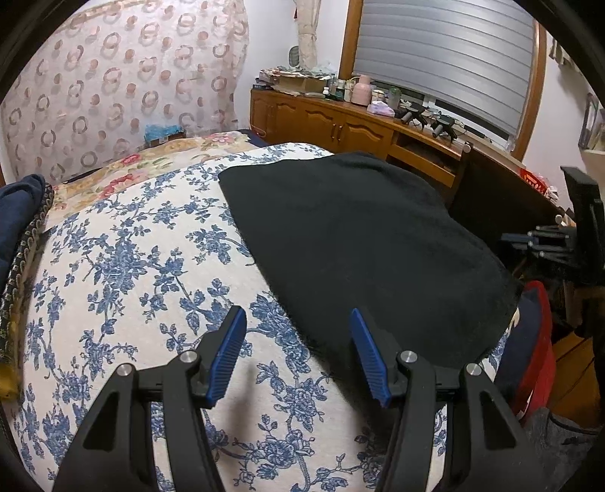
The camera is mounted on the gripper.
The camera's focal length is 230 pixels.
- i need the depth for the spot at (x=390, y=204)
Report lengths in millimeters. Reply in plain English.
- The distance between the lens and the spot at (x=390, y=204) is 254 millimeters.
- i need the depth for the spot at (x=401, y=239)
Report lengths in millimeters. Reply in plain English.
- The distance between the lens and the spot at (x=401, y=239) is 218 millimeters.
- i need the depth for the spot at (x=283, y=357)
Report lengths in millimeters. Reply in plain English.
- The distance between the lens and the spot at (x=283, y=357) is 149 millimeters.
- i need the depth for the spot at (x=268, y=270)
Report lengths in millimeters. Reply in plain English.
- The distance between the lens and the spot at (x=268, y=270) is 199 millimeters.
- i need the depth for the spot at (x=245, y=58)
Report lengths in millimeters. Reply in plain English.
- The distance between the lens and the spot at (x=245, y=58) is 1531 millimeters.
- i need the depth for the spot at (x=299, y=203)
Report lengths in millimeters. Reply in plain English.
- The distance between the lens and the spot at (x=299, y=203) is 256 millimeters.
